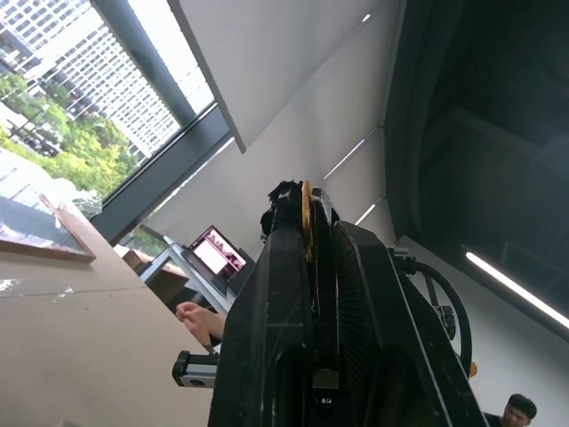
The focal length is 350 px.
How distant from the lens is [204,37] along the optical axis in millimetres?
1181

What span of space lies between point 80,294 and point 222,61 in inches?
42.88

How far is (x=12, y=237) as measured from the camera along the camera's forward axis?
403 mm

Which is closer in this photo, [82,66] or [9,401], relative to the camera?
[9,401]

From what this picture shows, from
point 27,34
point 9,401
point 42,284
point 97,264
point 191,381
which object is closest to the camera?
point 191,381

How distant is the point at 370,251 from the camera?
0.075 m

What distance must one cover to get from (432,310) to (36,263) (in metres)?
0.501

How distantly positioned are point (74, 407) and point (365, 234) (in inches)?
13.04

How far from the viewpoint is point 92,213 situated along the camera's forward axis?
741 mm

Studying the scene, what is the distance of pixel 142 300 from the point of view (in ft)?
2.168

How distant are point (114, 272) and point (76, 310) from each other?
233 mm

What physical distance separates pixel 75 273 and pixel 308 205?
514 millimetres

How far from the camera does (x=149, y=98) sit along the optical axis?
5.521 ft

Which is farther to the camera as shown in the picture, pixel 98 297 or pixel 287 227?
pixel 98 297

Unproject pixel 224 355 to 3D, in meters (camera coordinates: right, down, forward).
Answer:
(-0.011, 0.025, 0.062)

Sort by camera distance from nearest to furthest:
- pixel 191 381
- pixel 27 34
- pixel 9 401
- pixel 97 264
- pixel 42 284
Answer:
pixel 191 381
pixel 9 401
pixel 42 284
pixel 97 264
pixel 27 34

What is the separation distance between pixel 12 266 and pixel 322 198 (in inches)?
16.80

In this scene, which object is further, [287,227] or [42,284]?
[42,284]

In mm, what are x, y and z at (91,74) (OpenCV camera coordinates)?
(-810, -580, 1431)

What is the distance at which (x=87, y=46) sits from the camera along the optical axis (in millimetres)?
1368

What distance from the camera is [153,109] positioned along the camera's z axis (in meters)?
1.726

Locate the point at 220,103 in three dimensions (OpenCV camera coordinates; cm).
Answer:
(-28.0, -46.8, 147.9)

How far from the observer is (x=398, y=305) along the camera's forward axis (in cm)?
6.3
